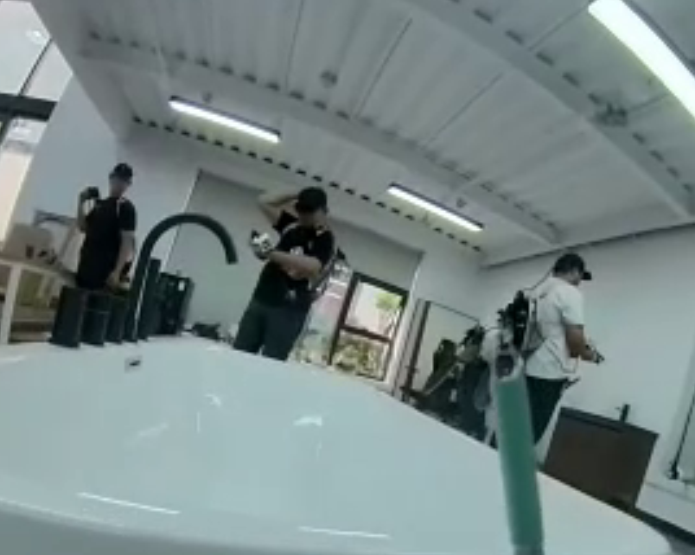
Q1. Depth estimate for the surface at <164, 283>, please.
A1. Approx. 5.01 meters.

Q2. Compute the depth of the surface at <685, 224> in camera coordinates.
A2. Approx. 2.68 meters.

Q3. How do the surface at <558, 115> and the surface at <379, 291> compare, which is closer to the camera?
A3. The surface at <558, 115>.

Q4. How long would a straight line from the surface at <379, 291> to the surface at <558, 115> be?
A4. Approx. 3.32 meters.

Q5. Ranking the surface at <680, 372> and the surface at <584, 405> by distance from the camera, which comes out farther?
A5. The surface at <584, 405>.

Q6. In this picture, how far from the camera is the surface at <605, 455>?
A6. Approx. 2.24 meters.

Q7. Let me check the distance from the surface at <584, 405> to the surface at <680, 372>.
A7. Approx. 1.01 meters.

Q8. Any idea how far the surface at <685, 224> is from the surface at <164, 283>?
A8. Approx. 5.47 meters.

